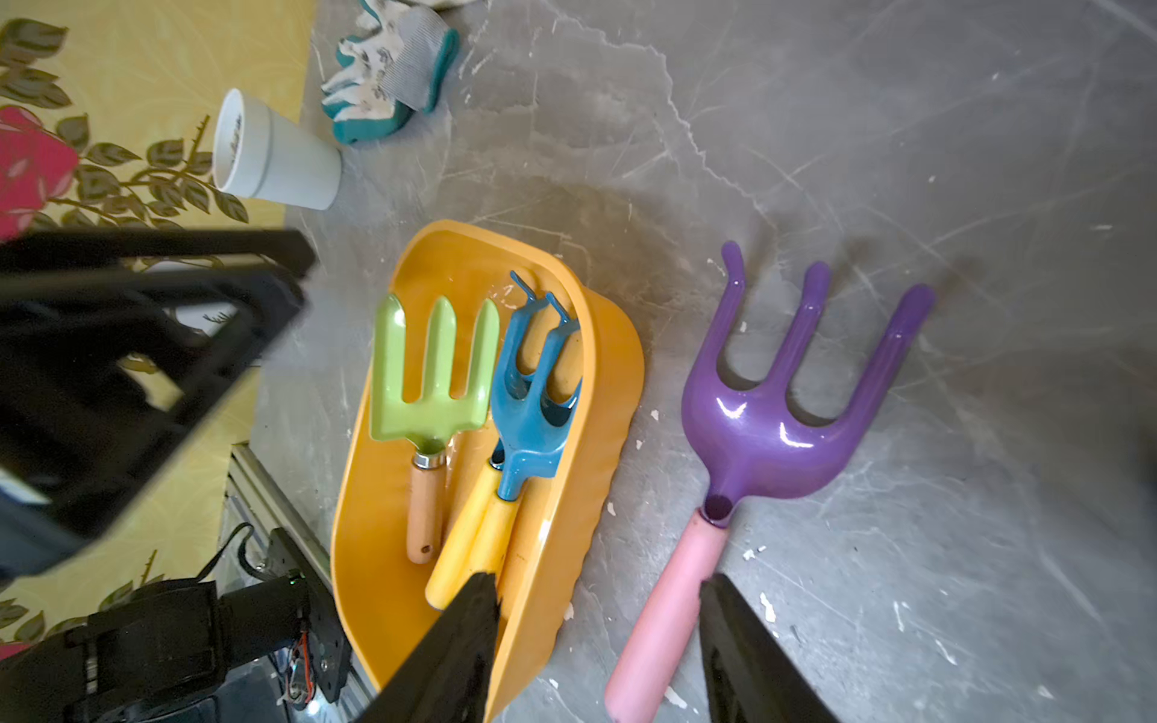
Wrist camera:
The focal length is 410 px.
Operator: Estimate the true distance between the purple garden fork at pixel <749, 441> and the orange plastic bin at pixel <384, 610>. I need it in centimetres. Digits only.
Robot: 23.7
